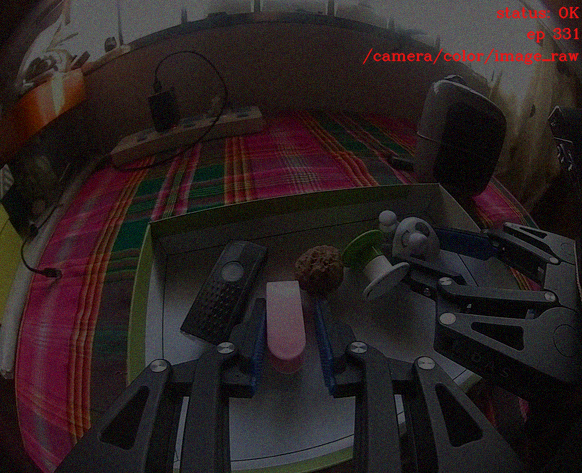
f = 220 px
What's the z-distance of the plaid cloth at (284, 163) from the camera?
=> 0.234m
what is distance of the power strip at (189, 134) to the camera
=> 0.272m
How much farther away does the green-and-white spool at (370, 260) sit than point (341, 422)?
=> 0.038m
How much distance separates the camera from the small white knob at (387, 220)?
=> 0.147m
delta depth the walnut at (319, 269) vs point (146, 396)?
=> 0.066m
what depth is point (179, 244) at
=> 0.145m
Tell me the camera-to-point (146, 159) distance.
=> 0.263m
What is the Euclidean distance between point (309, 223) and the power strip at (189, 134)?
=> 0.242m
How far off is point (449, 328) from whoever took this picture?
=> 0.067m
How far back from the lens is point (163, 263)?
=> 0.139m
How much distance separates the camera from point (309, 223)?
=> 0.164m
